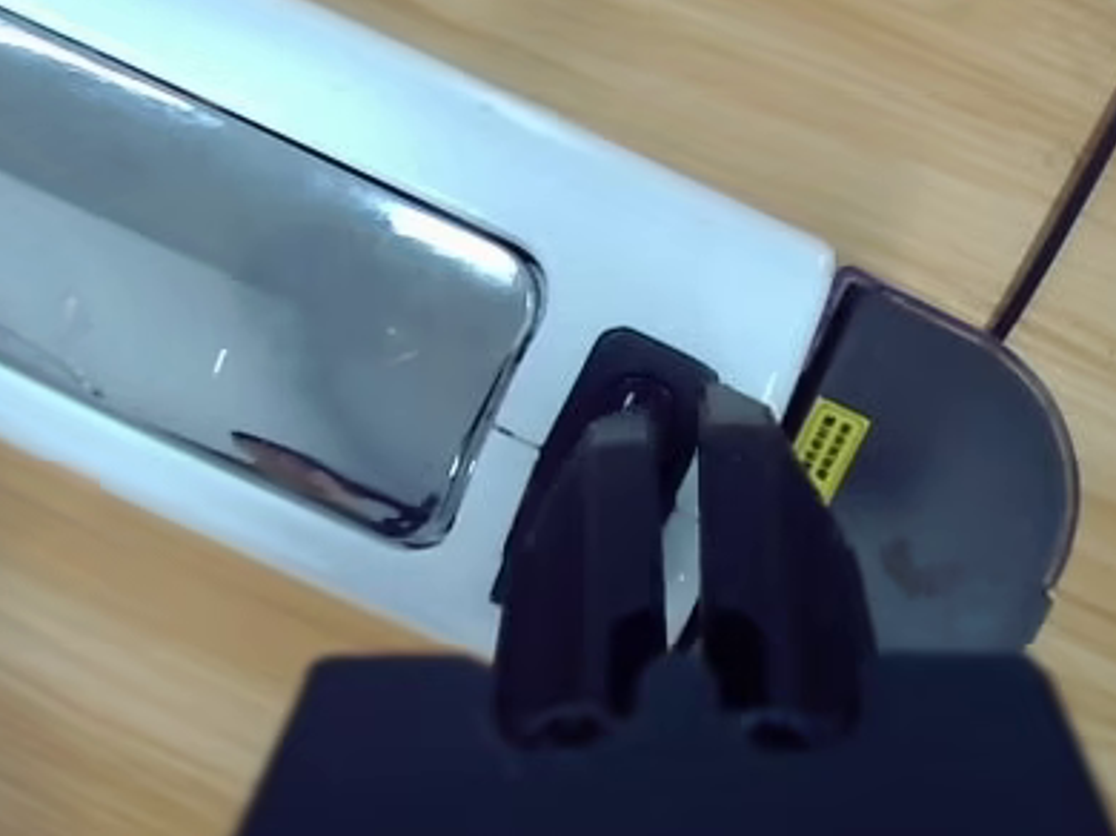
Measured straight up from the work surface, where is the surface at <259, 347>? 22.0 cm.
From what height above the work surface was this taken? 34.7 cm.
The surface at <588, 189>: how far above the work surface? 20.8 cm.
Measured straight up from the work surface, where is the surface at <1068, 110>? 0.0 cm.
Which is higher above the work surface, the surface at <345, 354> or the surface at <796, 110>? The surface at <345, 354>.
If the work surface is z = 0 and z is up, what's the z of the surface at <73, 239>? 22.1 cm.
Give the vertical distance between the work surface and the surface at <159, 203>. 22.0 cm.
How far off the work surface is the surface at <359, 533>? 21.7 cm.
